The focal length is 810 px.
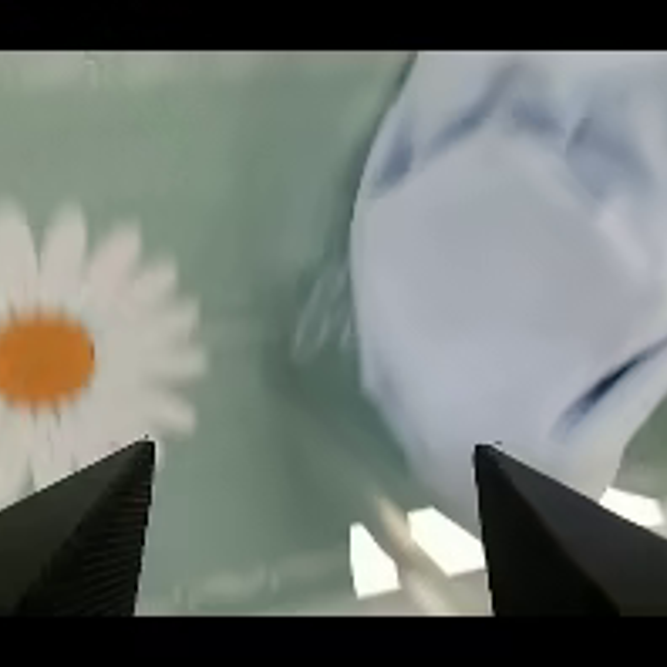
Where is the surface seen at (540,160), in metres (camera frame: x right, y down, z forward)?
(0.086, -0.072, 0.339)

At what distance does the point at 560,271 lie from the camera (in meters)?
0.351

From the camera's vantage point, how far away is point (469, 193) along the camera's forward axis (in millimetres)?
334

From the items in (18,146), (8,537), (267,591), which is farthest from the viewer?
(267,591)

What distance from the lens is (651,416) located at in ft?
1.275

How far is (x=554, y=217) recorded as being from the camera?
1.135 feet

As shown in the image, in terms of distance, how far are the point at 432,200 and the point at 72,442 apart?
0.550 feet

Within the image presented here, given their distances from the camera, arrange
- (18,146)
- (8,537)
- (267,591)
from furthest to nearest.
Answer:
(267,591) → (18,146) → (8,537)

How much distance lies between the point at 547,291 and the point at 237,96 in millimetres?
154

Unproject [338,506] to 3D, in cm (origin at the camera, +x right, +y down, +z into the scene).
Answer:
(0.2, 7.3, 33.9)

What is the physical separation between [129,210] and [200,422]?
0.270 ft

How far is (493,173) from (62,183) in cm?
17.0

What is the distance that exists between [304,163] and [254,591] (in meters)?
0.174

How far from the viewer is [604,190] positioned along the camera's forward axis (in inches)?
13.91

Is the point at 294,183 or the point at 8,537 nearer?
the point at 8,537

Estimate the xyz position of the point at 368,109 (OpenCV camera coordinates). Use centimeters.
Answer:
(1.4, -8.7, 31.6)

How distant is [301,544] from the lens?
1.101ft

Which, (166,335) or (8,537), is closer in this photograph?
(8,537)

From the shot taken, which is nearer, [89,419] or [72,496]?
[72,496]

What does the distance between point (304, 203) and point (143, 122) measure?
0.066 m

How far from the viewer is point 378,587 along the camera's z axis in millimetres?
355

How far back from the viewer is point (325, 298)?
31.5 cm

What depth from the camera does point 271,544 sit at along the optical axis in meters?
0.330
